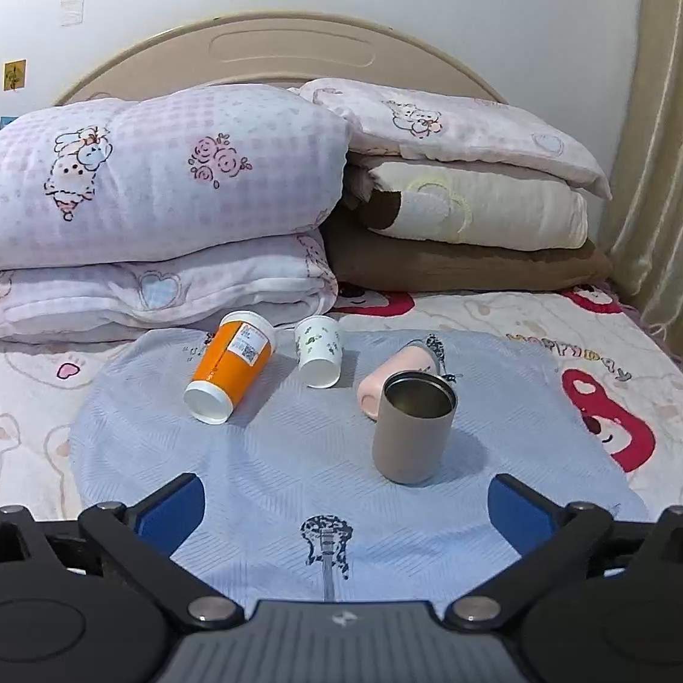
Robot gripper fingers open to 10 cm: is the small white floral paper cup located at column 317, row 350 too wide to fit between them? Write 1 for yes and 0 for no. 0
Is the orange cup located at column 229, row 374 positioned on the right or on the left of the grey-beige metal cup located at column 413, row 426, as seen in the image? Left
Which way does the light blue cloth located at column 275, row 470 have to go in the picture to reach the small white floral paper cup located at column 317, row 350? Up or down? Up
Toward the light blue cloth located at column 275, row 470: must the grey-beige metal cup located at column 413, row 426 shift left or right in the frame? Left
